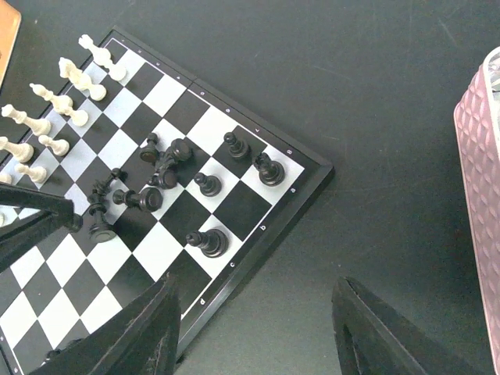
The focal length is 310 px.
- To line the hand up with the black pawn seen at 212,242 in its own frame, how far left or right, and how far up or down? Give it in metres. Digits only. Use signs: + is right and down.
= [-0.027, 0.048]
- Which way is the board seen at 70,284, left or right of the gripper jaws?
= left
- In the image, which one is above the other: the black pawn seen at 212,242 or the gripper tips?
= the black pawn seen at 212,242
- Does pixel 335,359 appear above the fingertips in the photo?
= no
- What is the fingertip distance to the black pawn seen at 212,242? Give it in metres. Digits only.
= 0.109
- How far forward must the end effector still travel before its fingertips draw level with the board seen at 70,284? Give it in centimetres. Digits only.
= 10.9
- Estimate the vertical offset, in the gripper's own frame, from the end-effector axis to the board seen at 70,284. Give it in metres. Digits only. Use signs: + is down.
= 0.102
